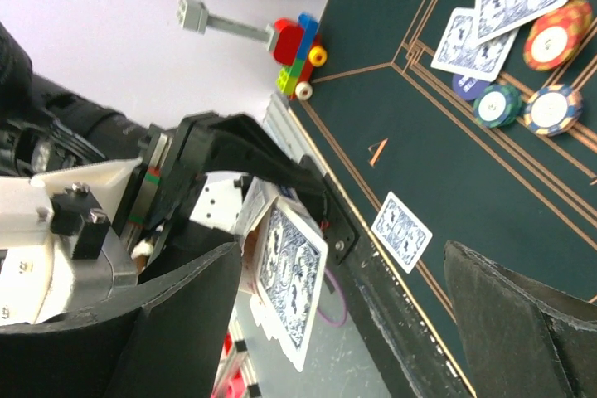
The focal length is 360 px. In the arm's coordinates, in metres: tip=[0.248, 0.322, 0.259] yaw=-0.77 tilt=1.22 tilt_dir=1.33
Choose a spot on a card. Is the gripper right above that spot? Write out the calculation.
Card: pixel (464, 58)
Where the gripper would land: (582, 258)
Error right in the picture ≈ -0.086 m
Error up in the picture ≈ 0.206 m
Picture right, in the arm's axes = (cos(yaw), sin(yaw)) = (cos(-0.77), sin(-0.77)) = (0.718, -0.696)
Picture up, in the arm's axes = (-sin(yaw), cos(yaw)) = (0.696, 0.718)
Move = error right · picture right + error up · picture up = -0.086 · (0.718, -0.696) + 0.206 · (0.696, 0.718) = (0.082, 0.208) m
New position = tip + move = (0.248, 0.322) + (0.082, 0.208) = (0.330, 0.530) m
Distance to move = √(0.082² + 0.208²) = 0.224 m
Lined up (within 0.02 m)? 0.224 ≥ 0.02, so no
